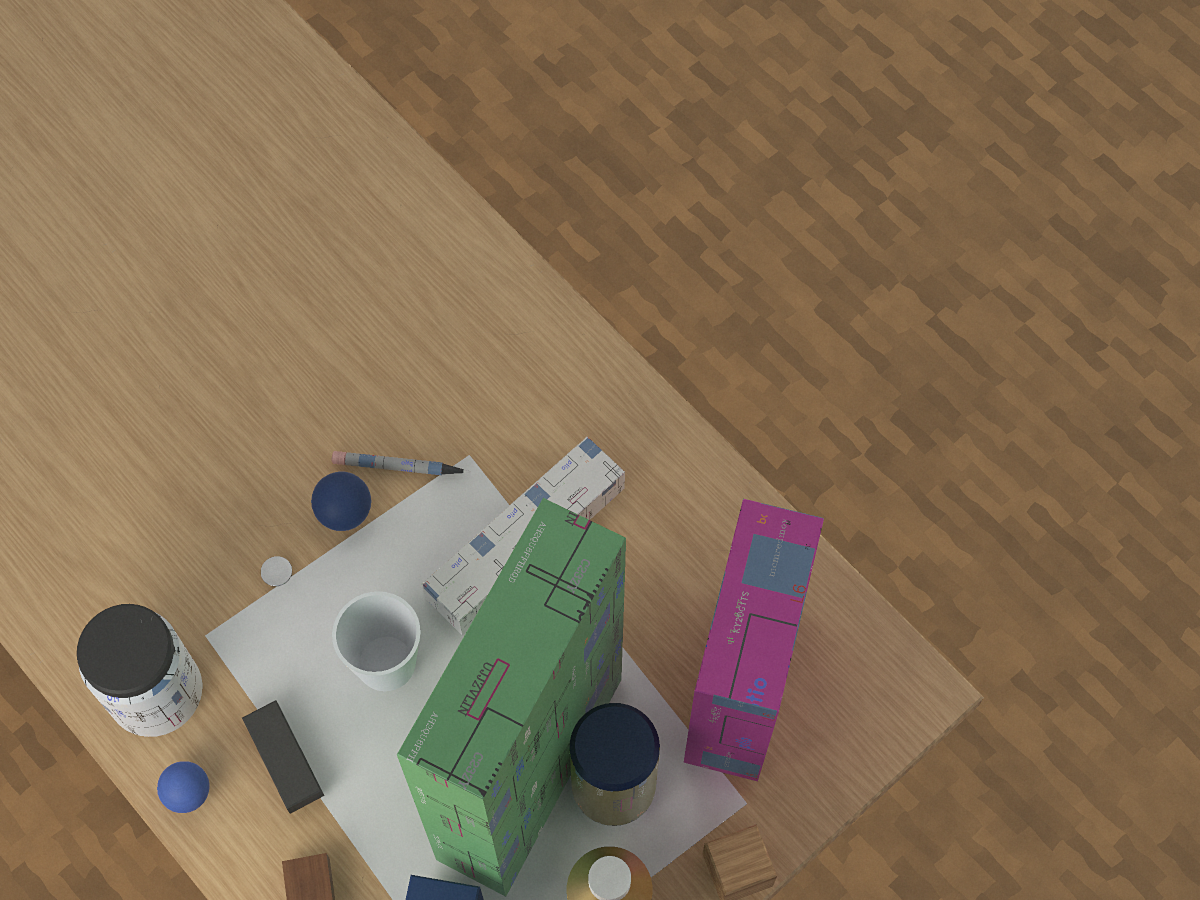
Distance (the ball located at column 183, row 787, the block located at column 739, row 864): 0.43 m.
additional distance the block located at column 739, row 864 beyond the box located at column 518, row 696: 0.24 m.
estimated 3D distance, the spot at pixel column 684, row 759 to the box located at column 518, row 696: 0.34 m.
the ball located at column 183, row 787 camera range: 1.50 m.
